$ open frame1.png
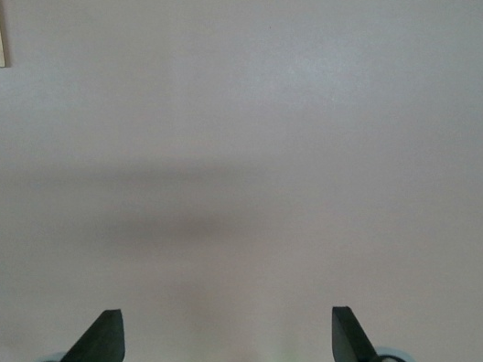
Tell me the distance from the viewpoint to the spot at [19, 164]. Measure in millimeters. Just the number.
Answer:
633
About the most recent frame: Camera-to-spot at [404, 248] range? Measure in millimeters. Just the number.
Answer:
635
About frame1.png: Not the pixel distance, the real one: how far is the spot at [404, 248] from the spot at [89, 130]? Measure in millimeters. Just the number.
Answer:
599
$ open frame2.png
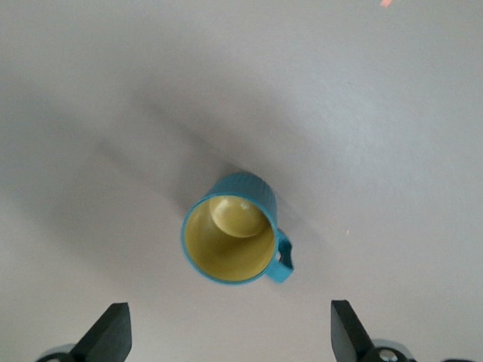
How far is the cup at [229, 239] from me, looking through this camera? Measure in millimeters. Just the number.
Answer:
357
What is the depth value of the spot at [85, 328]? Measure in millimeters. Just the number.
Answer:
430
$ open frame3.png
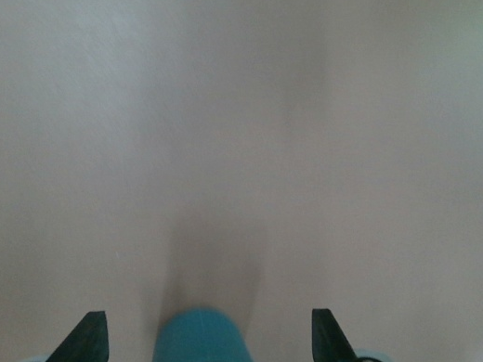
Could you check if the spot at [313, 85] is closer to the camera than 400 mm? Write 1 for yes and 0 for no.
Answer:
1
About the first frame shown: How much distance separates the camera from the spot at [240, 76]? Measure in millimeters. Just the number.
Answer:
588
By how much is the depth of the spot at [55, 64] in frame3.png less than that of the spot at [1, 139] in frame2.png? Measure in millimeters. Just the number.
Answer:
107
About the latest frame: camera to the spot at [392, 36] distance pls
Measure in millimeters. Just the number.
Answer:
331
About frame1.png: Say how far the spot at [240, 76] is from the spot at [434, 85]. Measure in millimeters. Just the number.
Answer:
324
